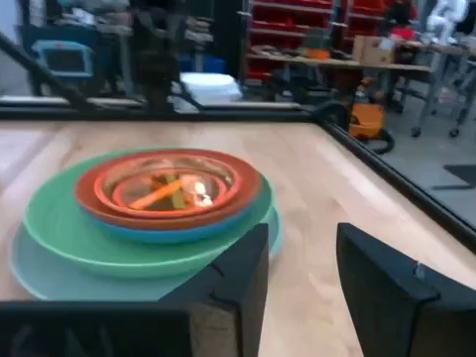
**Question:** Before approaching the large light blue plate at (41, 278), how far must I move horizontally and vertically to be lined up?
**Answer:** 0.197 m to the left, 0.109 m down.

**Question:** the large green plate at (60, 223) less than 0.2 m from the end effector fingertips
**Answer:** No.

**Question:** Where's the medium blue plate at (166, 235) relative to the claw, left or right?
**Answer:** Left.

**Question:** Tell me if the red-orange plate at (90, 183) is further right than the fingers.
**Answer:** No.

**Question:** What forward advance puts the fingertips level with the large light blue plate at (41, 278)?
**Answer:** Approximately 0.117 m.

